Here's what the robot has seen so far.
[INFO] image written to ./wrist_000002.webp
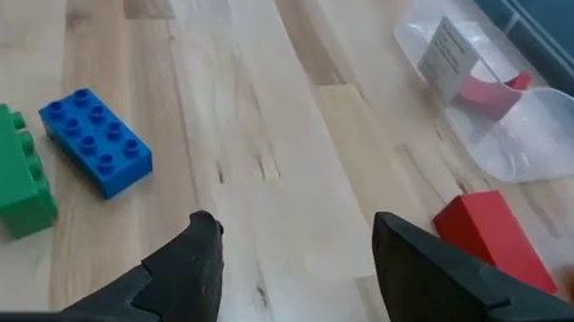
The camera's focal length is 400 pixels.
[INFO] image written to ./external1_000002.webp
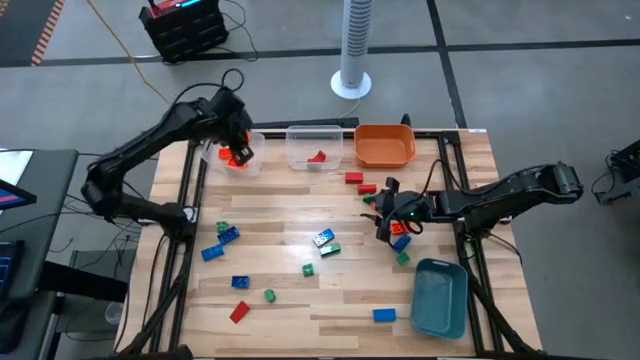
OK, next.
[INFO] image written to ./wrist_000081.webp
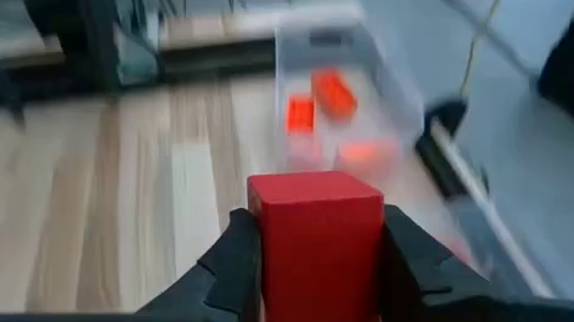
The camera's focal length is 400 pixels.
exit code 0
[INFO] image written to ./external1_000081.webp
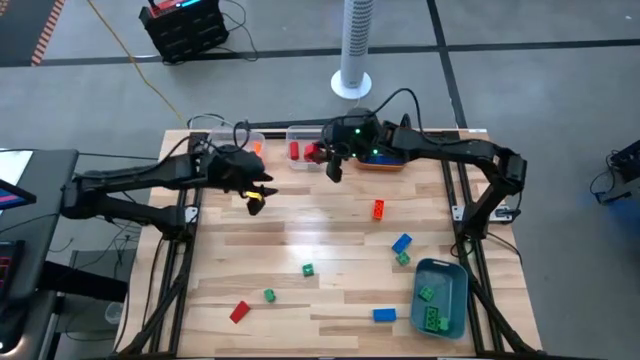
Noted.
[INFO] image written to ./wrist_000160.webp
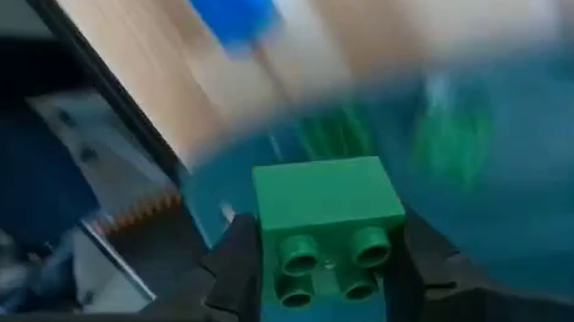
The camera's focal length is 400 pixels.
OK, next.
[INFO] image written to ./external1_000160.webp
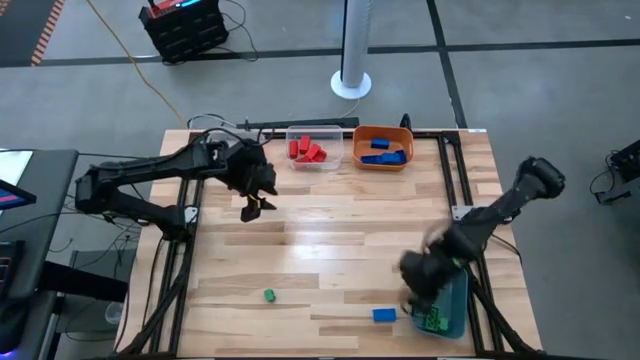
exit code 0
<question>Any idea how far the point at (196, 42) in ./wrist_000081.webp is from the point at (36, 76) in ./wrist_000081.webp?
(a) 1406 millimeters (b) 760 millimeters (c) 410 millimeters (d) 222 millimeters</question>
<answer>d</answer>
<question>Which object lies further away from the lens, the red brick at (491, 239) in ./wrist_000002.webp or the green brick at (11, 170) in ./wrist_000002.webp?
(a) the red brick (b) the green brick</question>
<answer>a</answer>
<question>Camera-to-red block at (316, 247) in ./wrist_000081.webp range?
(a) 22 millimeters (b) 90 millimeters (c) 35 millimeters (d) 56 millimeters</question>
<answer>b</answer>
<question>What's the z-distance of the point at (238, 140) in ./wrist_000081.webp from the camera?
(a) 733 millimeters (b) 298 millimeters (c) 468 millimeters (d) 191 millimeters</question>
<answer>c</answer>
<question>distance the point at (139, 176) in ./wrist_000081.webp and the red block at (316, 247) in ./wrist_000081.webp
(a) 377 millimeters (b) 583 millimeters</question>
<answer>a</answer>
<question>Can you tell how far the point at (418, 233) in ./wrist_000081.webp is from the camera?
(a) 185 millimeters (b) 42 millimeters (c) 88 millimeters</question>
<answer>c</answer>
